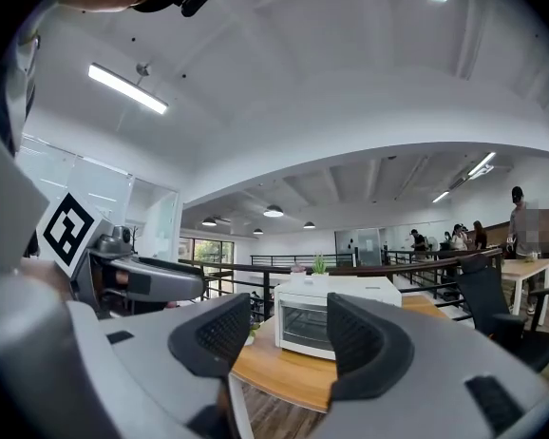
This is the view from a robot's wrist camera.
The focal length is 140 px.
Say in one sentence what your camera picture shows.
A wide-angle view shows a gripper with dark fingers facing a white, glass-fronted appliance on a wooden table in an office-like room.
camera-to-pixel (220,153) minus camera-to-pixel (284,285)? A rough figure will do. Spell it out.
Two hundred five centimetres.
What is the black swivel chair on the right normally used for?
Sitting on
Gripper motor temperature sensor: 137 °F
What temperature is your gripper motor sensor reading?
137 °F
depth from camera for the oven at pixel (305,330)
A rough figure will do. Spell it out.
Forty-two centimetres.
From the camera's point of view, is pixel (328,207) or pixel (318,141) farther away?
Pixel (328,207).
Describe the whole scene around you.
You are in a bright indoor space with white walls and a white ceiling, and your gripper's two dark fingers are open in front of a white box-shaped appliance with a glass front on a wooden table. Behind it are dark railings, hanging lamps and large windows. Several people are in the background on the right, near desks and a black chair.
